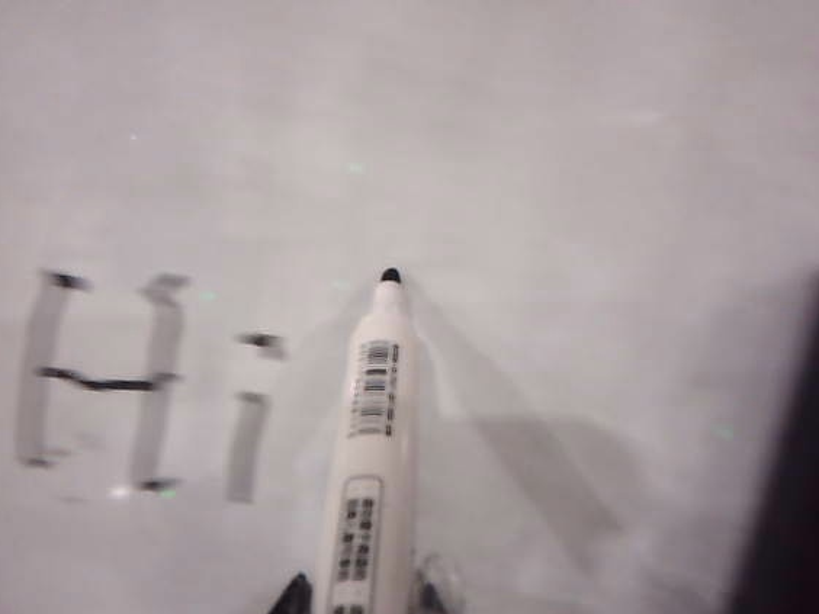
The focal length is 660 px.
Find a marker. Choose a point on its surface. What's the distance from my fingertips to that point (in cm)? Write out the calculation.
Where the fingertips would meet: at (354, 603), depth ≈ 9.6 cm
Marker: at (365, 576), depth ≈ 9.3 cm
Ahead = object depth - fingertip depth = 9.3 - 9.6 = -0.3 cm
Right of the fingertips ≈ 0.2 cm
Down from the fingertips ≈ -0.5 cm
Distance = √(ahead² + right² + down²) = √((-0.3)² + 0.2² + (-0.5)²) = 0.6 cm
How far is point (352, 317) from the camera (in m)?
0.171
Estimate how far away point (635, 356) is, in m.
0.155
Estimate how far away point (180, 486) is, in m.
0.200
